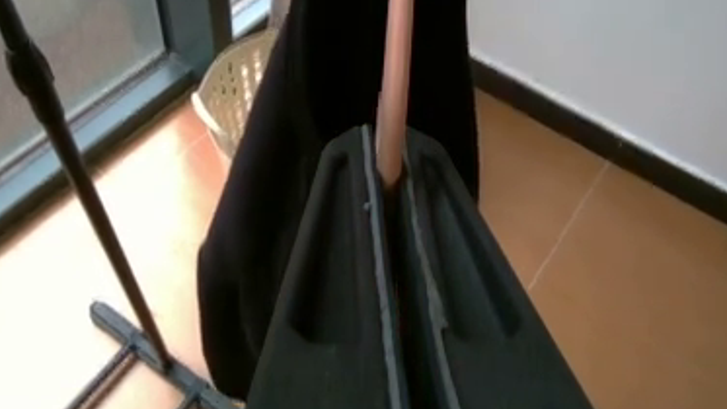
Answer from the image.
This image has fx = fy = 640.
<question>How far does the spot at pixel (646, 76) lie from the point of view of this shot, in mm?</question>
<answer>1369</answer>
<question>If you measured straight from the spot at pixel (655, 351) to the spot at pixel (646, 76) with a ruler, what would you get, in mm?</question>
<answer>582</answer>
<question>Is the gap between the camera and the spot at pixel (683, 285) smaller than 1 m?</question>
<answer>nope</answer>
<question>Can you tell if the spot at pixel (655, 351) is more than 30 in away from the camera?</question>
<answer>yep</answer>
